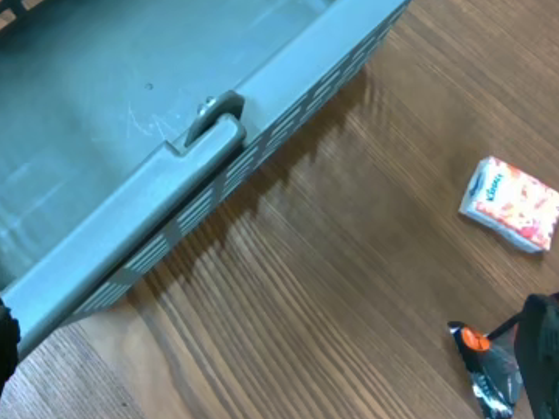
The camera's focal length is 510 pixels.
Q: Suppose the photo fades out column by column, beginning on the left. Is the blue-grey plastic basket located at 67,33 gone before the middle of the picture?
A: yes
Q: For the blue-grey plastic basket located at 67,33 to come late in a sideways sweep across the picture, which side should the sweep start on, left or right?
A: right
